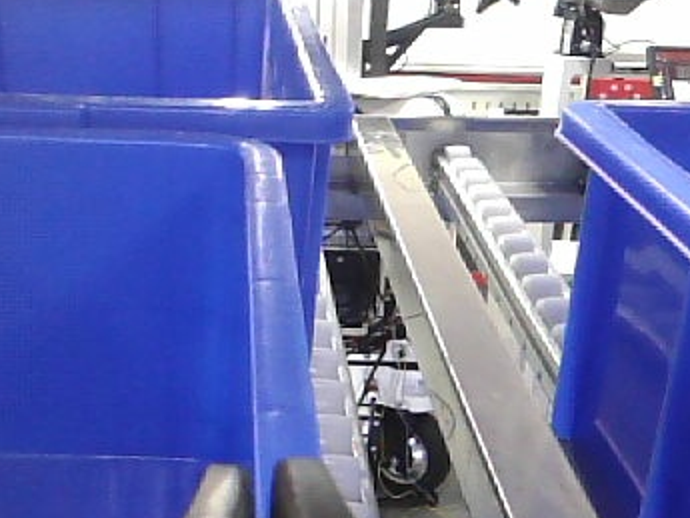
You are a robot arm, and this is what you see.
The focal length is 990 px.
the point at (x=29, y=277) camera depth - 40.5 cm.
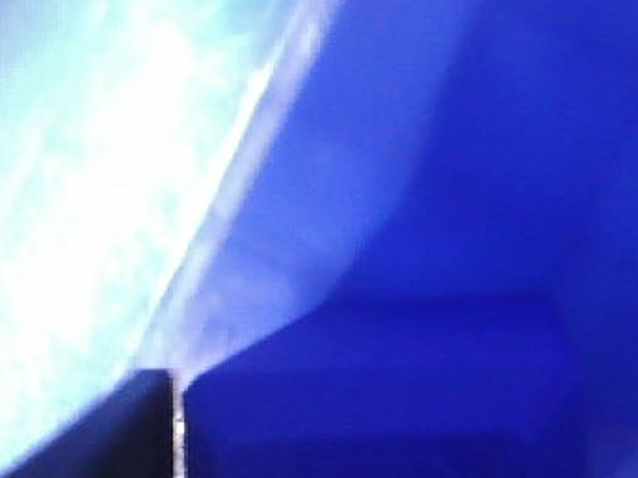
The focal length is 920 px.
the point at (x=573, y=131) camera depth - 17.2 cm.
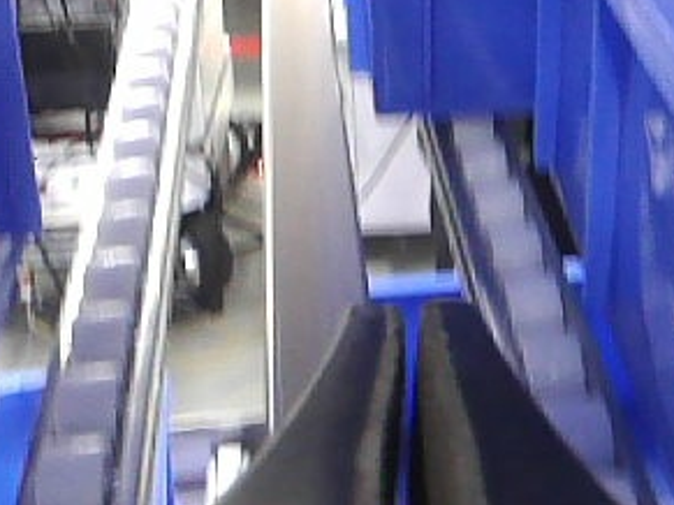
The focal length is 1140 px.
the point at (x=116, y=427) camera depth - 43.0 cm.
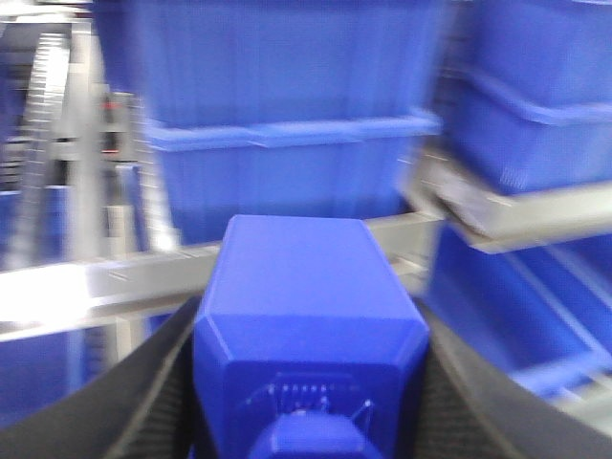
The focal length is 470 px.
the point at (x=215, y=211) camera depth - 62.7 cm.
